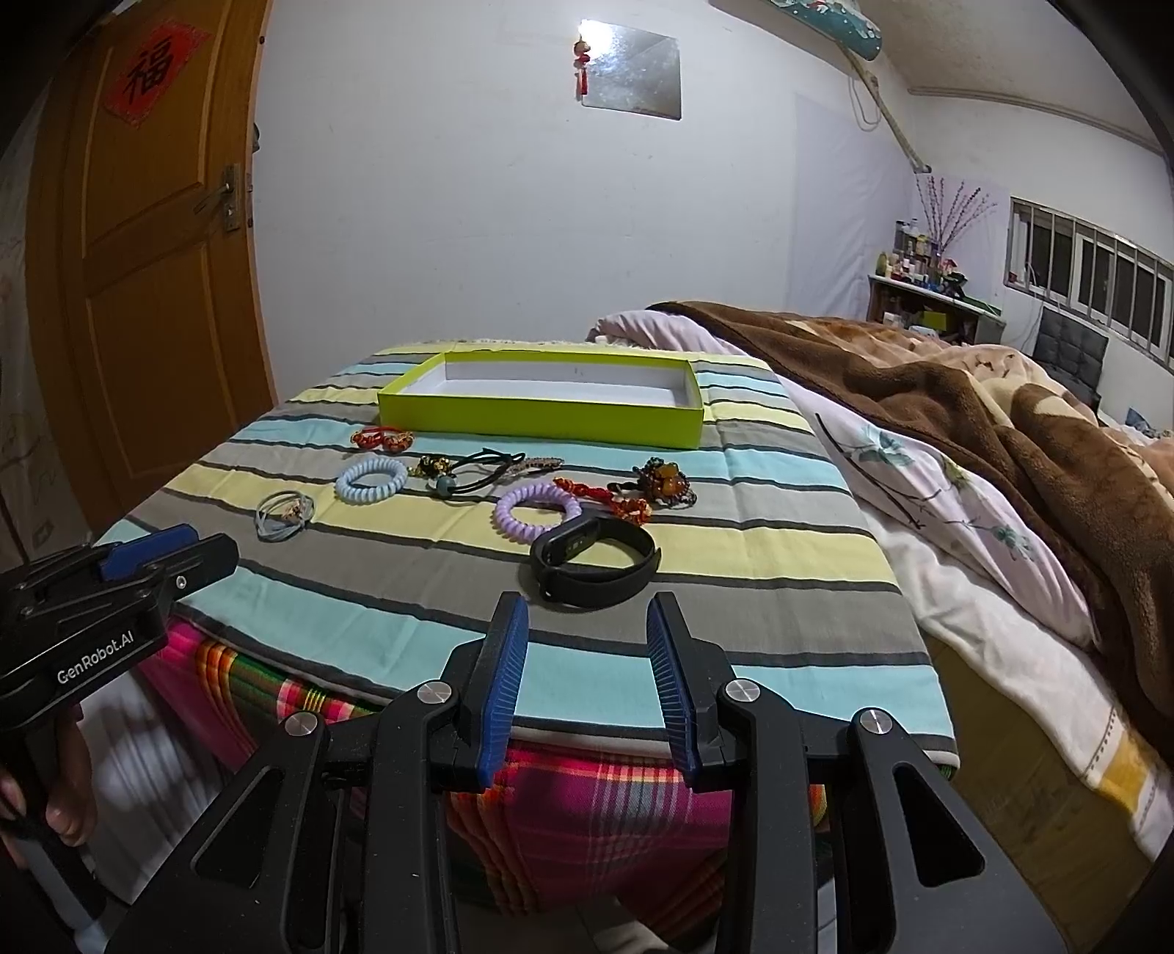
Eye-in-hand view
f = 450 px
Pushing the black wristband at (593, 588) to the lime green box at (646, 382) moves it, in depth from the camera, farther
Considering only the image's vertical axis, the way the black wristband lies from the lime green box at (646, 382) is down.
